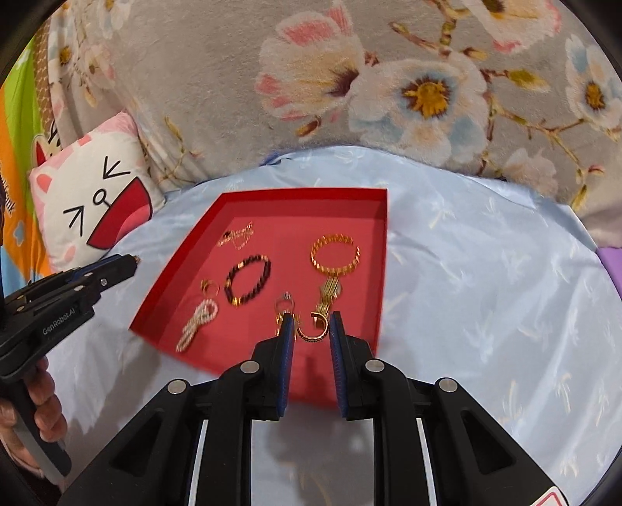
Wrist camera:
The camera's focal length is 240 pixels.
Prompt: Could you estimate how far the spot at pixel (428, 123) is from the camera?
[A] 216.8cm
[B] 28.0cm
[C] 55.4cm
[D] 109.6cm
Response: B

Prompt: Am I right that the spot at pixel (509, 303) is closer to the camera than the spot at pixel (313, 418), or not?
[A] No
[B] Yes
Response: A

Prompt: Find the distance between the spot at pixel (316, 114) and the camera.
[A] 32.6cm
[B] 58.7cm
[C] 105.6cm
[D] 18.1cm
Response: A

Prompt: How far off is the spot at pixel (235, 280) from whoever took this picture?
[A] 138.8cm
[B] 28.0cm
[C] 81.4cm
[D] 47.8cm
Response: B

Prompt: Which of the spot at pixel (235, 345) and the spot at pixel (149, 99) is at the greater distance from the camera?
[A] the spot at pixel (149, 99)
[B] the spot at pixel (235, 345)
Response: A

Prompt: How far is the spot at pixel (313, 418) located from the spot at pixel (509, 303)?
[A] 23.1cm
[B] 6.2cm
[C] 11.9cm
[D] 44.8cm
Response: A

